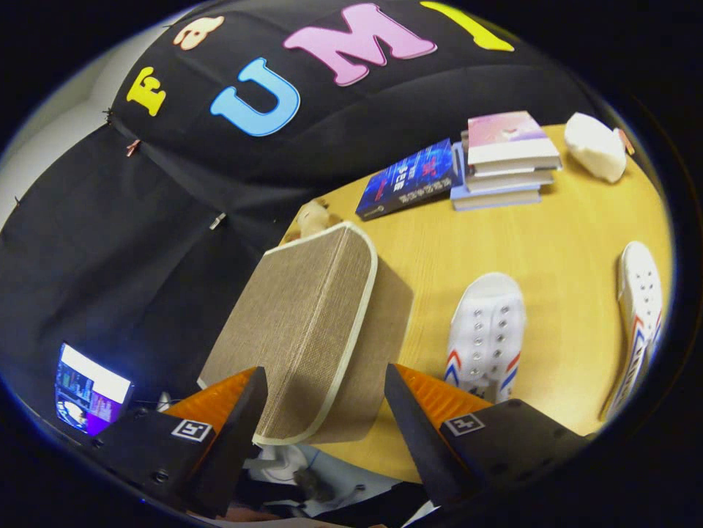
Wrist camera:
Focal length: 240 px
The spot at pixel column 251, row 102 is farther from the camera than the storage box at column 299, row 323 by 397 mm.
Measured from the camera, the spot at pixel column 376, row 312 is 264 mm away.
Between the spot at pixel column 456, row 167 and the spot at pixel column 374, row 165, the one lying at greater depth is the spot at pixel column 374, row 165.
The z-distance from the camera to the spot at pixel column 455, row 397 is 92 mm.
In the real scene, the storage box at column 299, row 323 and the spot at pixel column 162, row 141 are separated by 1274 mm, point to point.
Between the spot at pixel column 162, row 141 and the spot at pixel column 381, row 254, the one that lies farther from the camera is the spot at pixel column 162, row 141.
